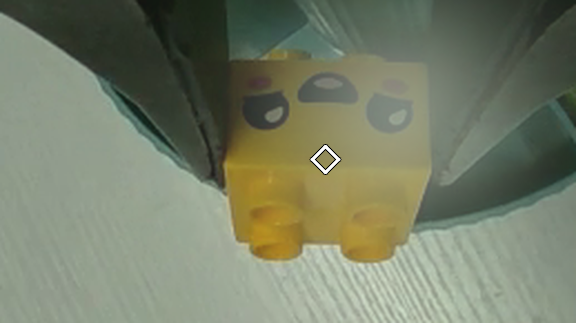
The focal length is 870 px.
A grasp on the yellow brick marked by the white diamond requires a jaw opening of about 31 mm.
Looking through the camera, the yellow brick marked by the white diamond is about 133 mm away.
